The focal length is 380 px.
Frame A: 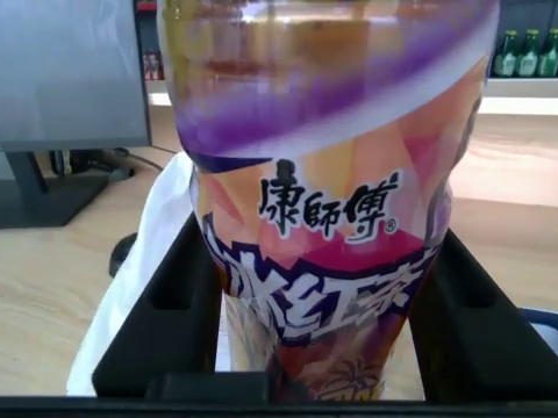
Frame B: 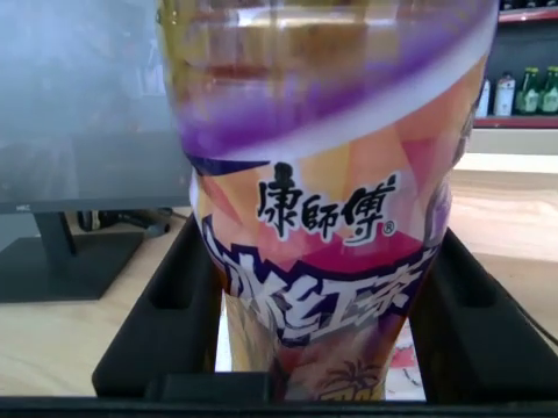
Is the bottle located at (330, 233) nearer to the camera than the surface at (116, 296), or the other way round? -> The bottle located at (330, 233)
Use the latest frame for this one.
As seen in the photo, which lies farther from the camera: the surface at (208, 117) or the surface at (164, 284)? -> The surface at (164, 284)
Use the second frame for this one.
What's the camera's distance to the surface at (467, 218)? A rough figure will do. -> 22 inches
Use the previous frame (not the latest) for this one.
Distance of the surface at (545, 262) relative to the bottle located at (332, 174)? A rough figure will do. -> 19 inches
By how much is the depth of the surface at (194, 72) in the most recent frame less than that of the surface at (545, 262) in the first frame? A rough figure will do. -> 15 inches
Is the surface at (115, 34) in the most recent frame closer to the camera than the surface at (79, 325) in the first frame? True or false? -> False
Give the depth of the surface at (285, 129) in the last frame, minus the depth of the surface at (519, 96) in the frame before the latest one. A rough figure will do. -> -15 inches
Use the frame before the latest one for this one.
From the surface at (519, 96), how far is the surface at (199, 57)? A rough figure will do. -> 19 inches
